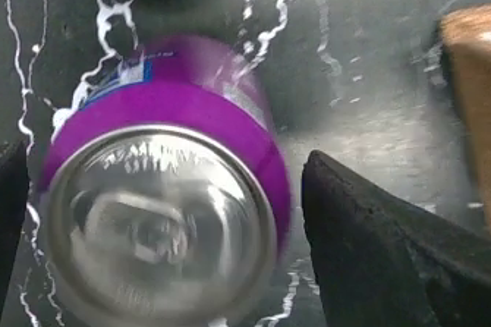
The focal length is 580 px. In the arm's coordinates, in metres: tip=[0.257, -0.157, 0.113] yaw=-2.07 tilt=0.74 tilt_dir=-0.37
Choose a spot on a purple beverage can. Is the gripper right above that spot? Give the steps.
Purple beverage can: at (164, 184)
Going straight down, the gripper lands at: (161, 162)
Offset right in the image ≈ 0.006 m
Offset up in the image ≈ 0.007 m, ignoring height (the point only appears below the landing spot because of the viewpoint)
Image right, in the arm's axes = (cos(yaw), sin(yaw)) = (cos(-2.07), sin(-2.07)) = (-0.479, -0.878)
Image up, in the arm's axes = (-sin(yaw), cos(yaw)) = (0.878, -0.479)
Move = offset right × image right + offset up × image up = 0.006 × (-0.479, -0.878) + 0.007 × (0.878, -0.479) = (0.003, -0.009) m
Target = tip + move = (0.257, -0.157) + (0.003, -0.009) = (0.260, -0.166) m
Length of the move = √(0.003² + (-0.009)²) = 0.009 m
Lined up (within 0.02 m)? 0.009 < 0.02, so yes
